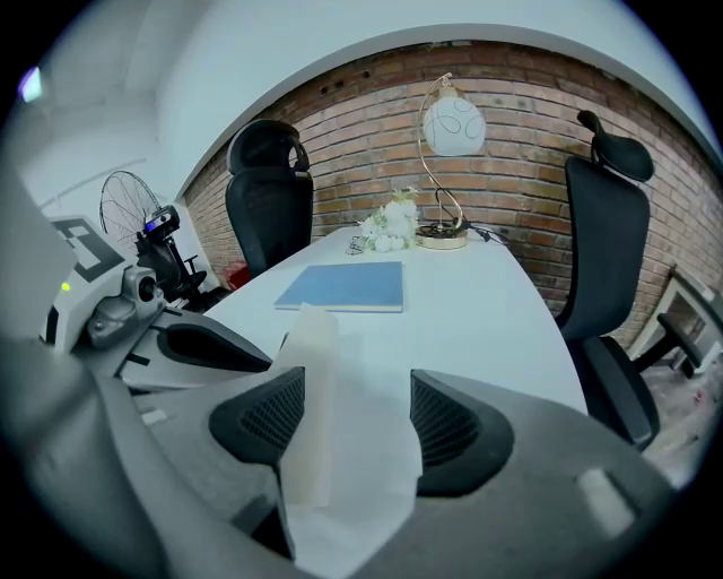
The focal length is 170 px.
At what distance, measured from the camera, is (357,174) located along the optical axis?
640 millimetres

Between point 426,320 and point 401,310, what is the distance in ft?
0.116

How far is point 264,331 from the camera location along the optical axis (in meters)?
0.231

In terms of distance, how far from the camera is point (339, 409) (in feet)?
0.429

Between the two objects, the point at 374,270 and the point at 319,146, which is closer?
the point at 374,270

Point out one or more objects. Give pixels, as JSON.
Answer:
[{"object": "white fold-flat glasses case", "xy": [307, 385]}]

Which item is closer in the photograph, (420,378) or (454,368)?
(420,378)

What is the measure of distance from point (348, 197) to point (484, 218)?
56.0cm

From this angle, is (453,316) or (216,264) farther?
(216,264)

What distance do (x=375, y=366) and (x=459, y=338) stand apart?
0.100 metres

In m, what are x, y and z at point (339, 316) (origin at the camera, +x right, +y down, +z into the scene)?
(-0.026, 0.041, 0.241)

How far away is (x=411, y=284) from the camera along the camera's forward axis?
0.922 feet

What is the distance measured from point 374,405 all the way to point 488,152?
747mm

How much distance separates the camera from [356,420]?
0.121 meters

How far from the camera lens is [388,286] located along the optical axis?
0.267 m

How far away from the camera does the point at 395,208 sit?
1.218 feet

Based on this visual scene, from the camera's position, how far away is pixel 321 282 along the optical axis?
319 millimetres

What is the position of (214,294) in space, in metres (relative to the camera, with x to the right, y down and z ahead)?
(-2.111, 0.109, 2.089)
